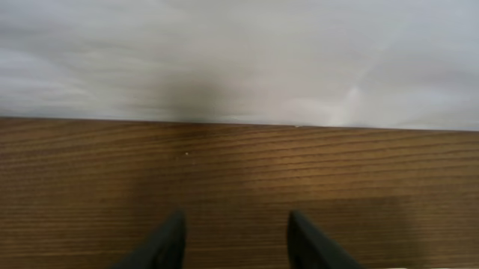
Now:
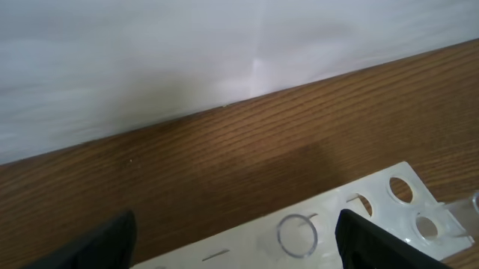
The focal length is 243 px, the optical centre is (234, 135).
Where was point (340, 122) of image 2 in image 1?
[426, 182]
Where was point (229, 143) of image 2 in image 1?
[295, 168]
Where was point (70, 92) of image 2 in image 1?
[158, 65]
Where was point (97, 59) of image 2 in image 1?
[200, 38]
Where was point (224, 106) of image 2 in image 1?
[297, 126]
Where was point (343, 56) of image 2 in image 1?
[449, 110]
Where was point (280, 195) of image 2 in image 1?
[343, 246]
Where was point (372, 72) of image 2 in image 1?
[473, 137]
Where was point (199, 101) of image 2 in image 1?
[275, 113]
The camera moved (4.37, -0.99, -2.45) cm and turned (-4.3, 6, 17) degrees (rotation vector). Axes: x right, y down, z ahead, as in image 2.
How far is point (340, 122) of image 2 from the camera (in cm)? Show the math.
Match in image 1: (426, 182)
Lens distortion: small
Corrected for the turn = (426, 182) rotated by (4.3, -6, -17) degrees = (390, 111)
Shift in x = 390 - 340 = 50 px
Pixels from centre = 390 - 234 = 156 px
Depth = (focal length * move right - pixels from centre * move ahead) / shift = (243 * 4.37 - 156 * (-2.45)) / 50 = (1061.91 - (-382.2)) / 50 = 1444.11 / 50 = 28.9 cm
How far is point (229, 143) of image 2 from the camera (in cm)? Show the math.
Match in image 1: (295, 168)
Lens distortion: small
Corrected for the turn = (295, 168) rotated by (4.3, -6, -17) degrees = (273, 134)
Shift in x = 273 - 229 = 44 px
Pixels from centre = 273 - 234 = 39 px
Depth = (focal length * move right - pixels from centre * move ahead) / shift = (243 * 4.37 - 39 * (-2.45)) / 44 = (1061.91 - (-95.55)) / 44 = 1157.46 / 44 = 26.3 cm
